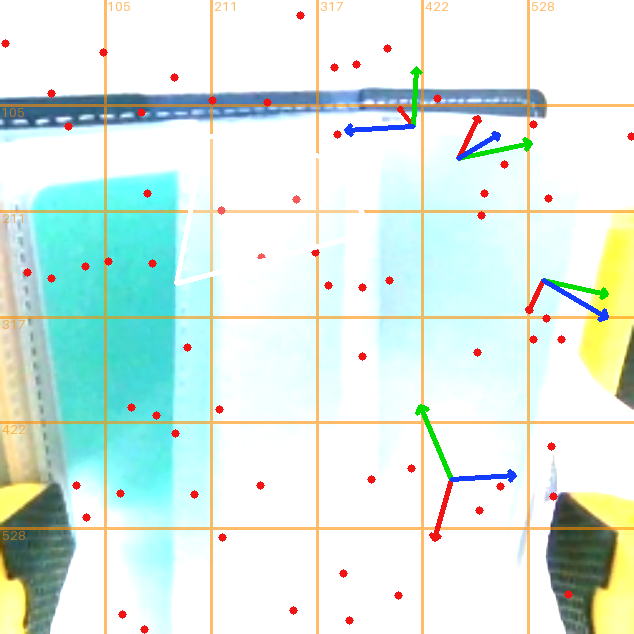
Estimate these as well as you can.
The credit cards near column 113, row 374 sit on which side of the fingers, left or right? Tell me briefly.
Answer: Going by the photo, left.
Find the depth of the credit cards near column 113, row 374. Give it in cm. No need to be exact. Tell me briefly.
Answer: 9 cm, roughly.
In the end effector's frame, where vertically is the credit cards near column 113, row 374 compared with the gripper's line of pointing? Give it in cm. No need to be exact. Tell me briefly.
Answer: 2 cm up in the tool frame.
